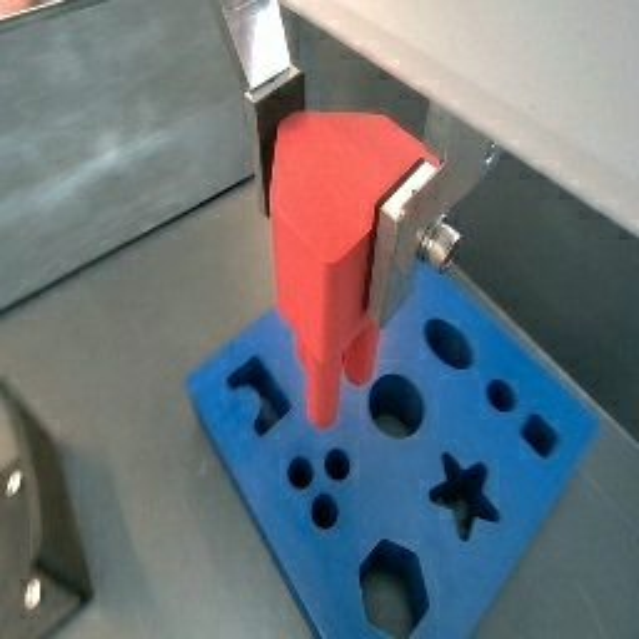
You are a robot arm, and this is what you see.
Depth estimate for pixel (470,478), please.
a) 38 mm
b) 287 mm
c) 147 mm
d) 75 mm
b)
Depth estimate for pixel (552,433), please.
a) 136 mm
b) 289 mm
b)
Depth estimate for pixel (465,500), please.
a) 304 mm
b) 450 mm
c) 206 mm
a)
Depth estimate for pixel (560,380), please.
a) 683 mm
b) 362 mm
b)
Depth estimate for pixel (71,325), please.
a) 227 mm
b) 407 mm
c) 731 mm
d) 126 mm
b)
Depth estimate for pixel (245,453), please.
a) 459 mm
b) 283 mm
b)
